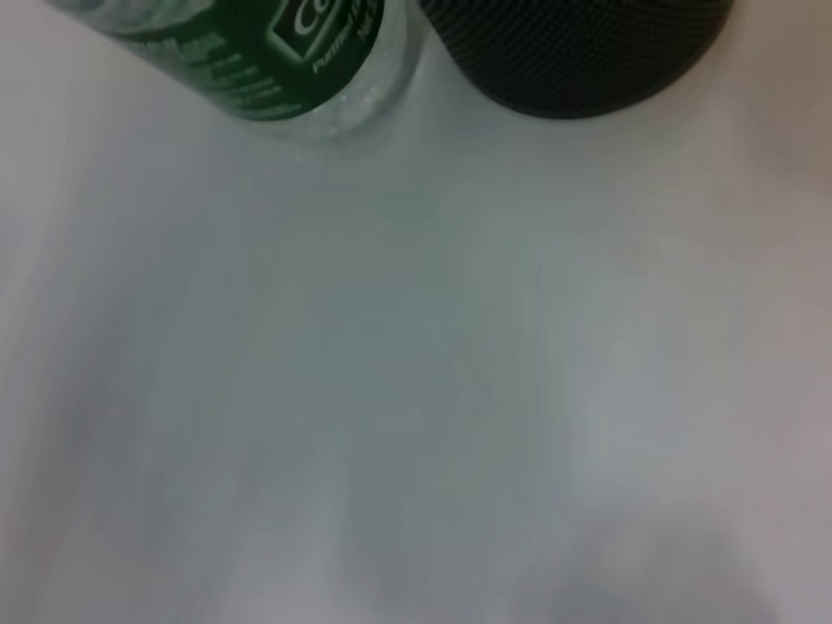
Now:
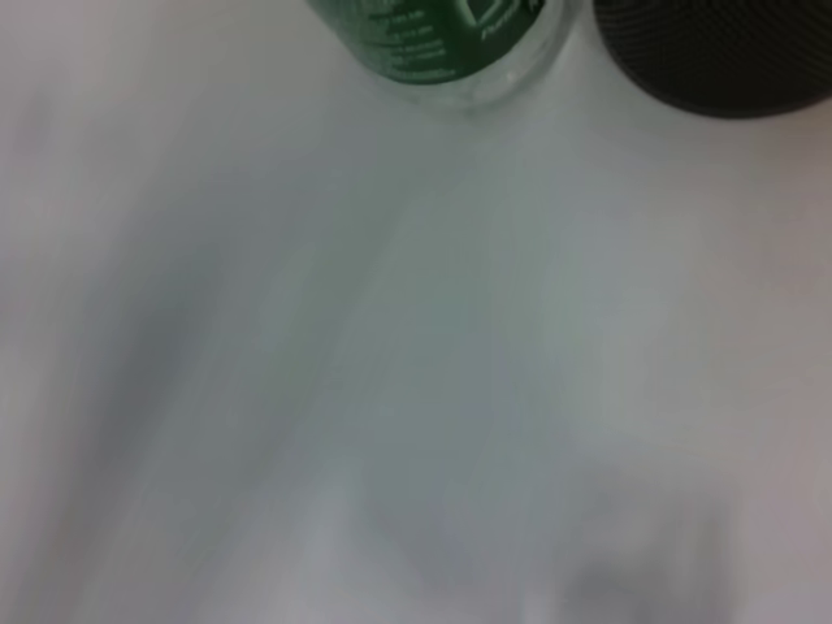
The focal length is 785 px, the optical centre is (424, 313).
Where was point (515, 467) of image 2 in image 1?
[420, 481]
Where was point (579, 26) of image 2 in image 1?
[430, 42]
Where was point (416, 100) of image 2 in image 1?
[287, 134]
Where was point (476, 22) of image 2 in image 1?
[301, 57]
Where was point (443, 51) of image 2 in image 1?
[279, 87]
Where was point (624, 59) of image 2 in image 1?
[471, 71]
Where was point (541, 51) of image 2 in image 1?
[392, 73]
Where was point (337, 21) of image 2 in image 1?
[166, 72]
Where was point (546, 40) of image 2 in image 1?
[395, 63]
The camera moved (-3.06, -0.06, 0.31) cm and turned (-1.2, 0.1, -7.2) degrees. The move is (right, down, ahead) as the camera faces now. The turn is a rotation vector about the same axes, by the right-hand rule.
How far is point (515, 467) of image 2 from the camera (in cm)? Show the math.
Same point in image 1: (420, 481)
Lens distortion: small
Corrected for the turn = (420, 481) rotated by (1.2, -0.1, 7.2) degrees = (399, 462)
Shift in x = 399 - 515 = -116 px
Pixels from centre = 399 - 424 = -25 px
Depth = (focal length × move right - pixels from centre × move ahead) / shift = (785 × (-3.06) - (-25) × 0.31) / (-116) = (-2402.1 - (-7.75)) / (-116) = -2394.35 / (-116) = 20.6 cm
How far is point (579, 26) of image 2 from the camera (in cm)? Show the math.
Same point in image 1: (430, 42)
Lens distortion: small
Corrected for the turn = (430, 42) rotated by (1.2, -0.1, 7.2) degrees = (464, 26)
Shift in x = 464 - 579 = -115 px
Pixels from centre = 464 - 424 = 40 px
Depth = (focal length × move right - pixels from centre × move ahead) / shift = (785 × (-3.06) - 40 × 0.31) / (-115) = (-2402.1 - 12.4) / (-115) = -2414.5 / (-115) = 21.0 cm
